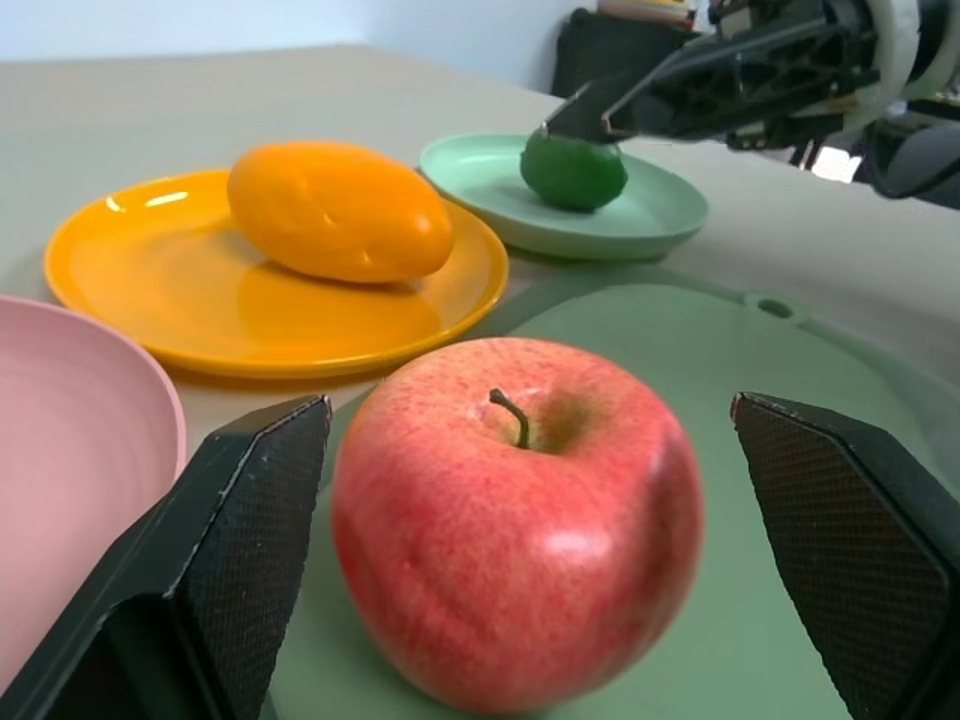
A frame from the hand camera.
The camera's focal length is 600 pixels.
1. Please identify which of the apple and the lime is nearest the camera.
The apple.
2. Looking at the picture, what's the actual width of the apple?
71 millimetres.
